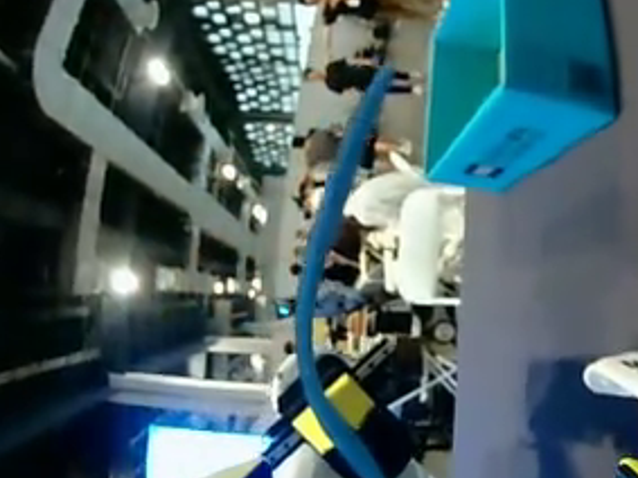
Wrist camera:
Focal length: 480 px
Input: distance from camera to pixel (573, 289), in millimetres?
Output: 511 mm
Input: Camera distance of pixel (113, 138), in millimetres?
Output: 6303 mm
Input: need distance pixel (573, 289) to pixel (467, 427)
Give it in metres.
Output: 0.474 m
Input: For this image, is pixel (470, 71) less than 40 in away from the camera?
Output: yes
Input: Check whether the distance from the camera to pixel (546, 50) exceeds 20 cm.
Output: yes
